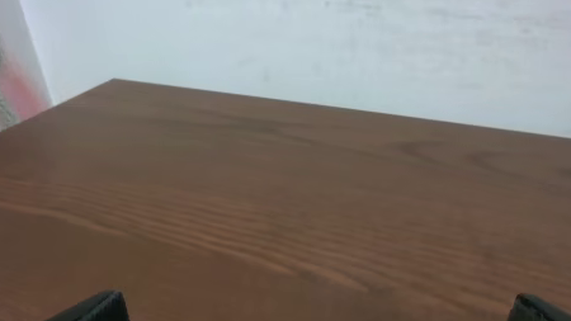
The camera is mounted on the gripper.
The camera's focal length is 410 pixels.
The spot at pixel (251, 277) lies at roughly 338 mm from the camera.
When the spot at pixel (47, 194) and the spot at pixel (390, 258) are compared by camera distance, the farther is the spot at pixel (47, 194).
The range from the camera to the spot at pixel (156, 236) is 387 mm.
Relative to the camera, the spot at pixel (267, 291) sits at a depth of 325 mm.
The depth of the spot at pixel (513, 6) is 528 mm.
The estimated depth of the spot at pixel (531, 28) from the camera is 531 mm.
